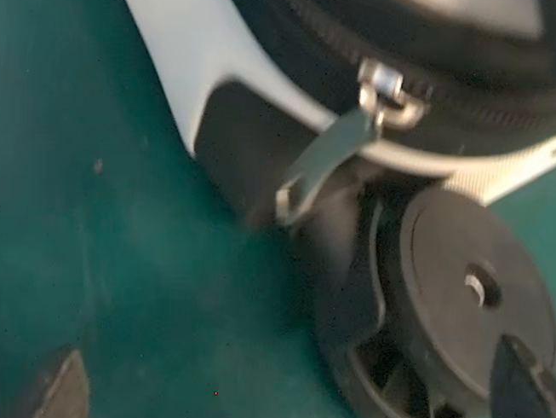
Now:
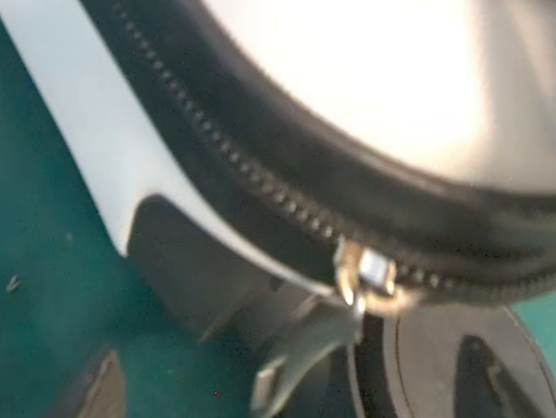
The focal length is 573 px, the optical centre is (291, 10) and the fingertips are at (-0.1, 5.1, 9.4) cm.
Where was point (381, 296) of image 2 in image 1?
[392, 108]
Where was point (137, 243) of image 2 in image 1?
[205, 130]
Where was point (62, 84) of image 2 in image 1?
[154, 8]
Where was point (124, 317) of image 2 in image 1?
[185, 211]
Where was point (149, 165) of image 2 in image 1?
[225, 45]
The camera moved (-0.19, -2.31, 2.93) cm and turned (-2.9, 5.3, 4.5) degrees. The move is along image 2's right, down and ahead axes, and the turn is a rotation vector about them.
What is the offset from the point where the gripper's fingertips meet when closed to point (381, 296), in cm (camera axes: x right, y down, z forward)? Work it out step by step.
Match in image 1: (392, 108)
Lens distortion: small
With the camera's turn undone = (392, 108) rotated by (2.9, -5.3, -4.5) degrees = (344, 71)
Parallax in y = 71 - 296 = -225 px
Pixels from centre = 71 - 10 = 61 px
Depth = (focal length * move down - pixels from centre * move ahead) / parallax = (573 * (-2.31) - 61 * 2.93) / (-225) = (-1323.63 - 178.73) / (-225) = -1502.36 / (-225) = 6.7 cm
Right of the camera ≈ 1.0 cm
Down from the camera ≈ 3.1 cm
From the fingertips = (right, down, depth) - fingertips = (1.0, 3.1, 6.7) - (-0.1, 5.1, 9.4) = (1.1, -2.0, -2.7) cm
Between the fingers? no
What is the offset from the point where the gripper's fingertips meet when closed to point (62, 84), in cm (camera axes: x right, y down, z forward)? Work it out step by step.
Match in image 1: (154, 8)
Lens distortion: small
With the camera's turn undone = (154, 8) rotated by (2.9, -5.3, -4.5) degrees = (96, -8)
Parallax in y = -8 - 84 = -92 px
Pixels from centre = -8 - 10 = -18 px
Depth = (focal length * move down - pixels from centre * move ahead) / parallax = (573 * (-2.31) - (-18) * 2.93) / (-92) = (-1323.63 - (-52.74)) / (-92) = -1270.89 / (-92) = 13.8 cm
Right of the camera ≈ -5.5 cm
Down from the camera ≈ 1.6 cm
From the fingertips = (right, down, depth) - fingertips = (-5.5, 1.6, 13.8) - (-0.1, 5.1, 9.4) = (-5.4, -3.5, 4.4) cm
Between the fingers? no
